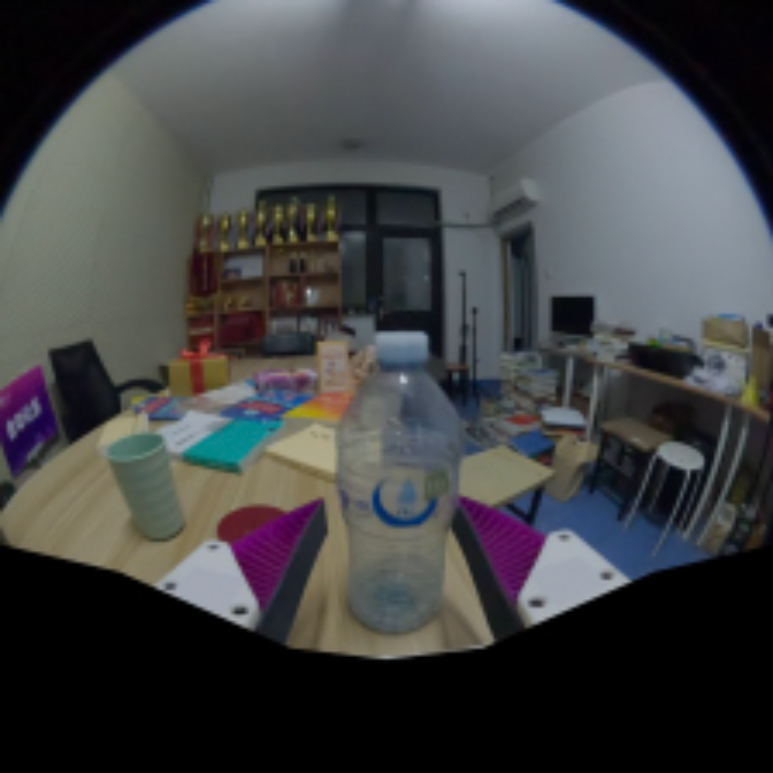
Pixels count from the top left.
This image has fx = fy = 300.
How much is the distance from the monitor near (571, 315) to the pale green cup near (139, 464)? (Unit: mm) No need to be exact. 2722 mm
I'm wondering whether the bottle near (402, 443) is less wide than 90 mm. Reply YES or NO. YES
